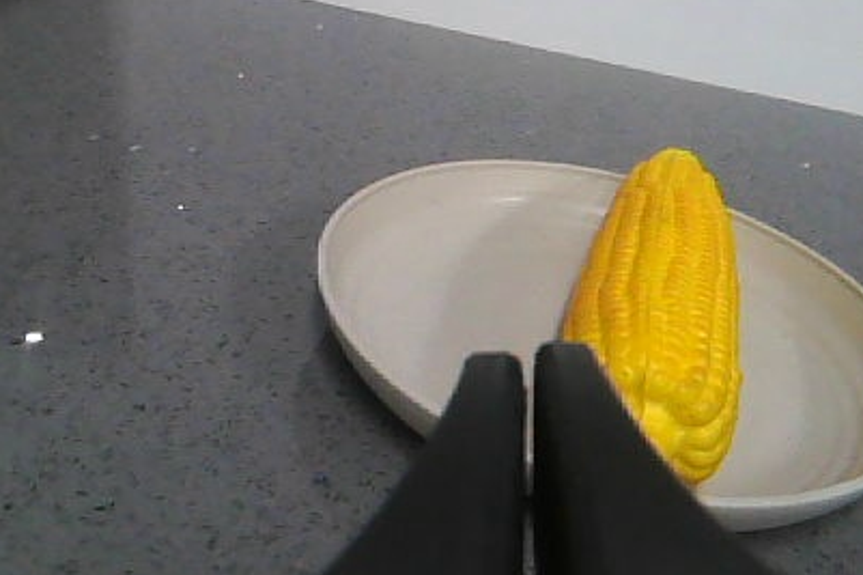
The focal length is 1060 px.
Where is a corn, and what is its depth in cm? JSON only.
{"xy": [655, 302], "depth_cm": 30.2}
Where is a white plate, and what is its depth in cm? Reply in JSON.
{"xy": [448, 261], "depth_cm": 38.2}
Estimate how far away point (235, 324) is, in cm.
33.3
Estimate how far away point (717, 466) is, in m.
0.286
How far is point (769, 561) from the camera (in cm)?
29.1
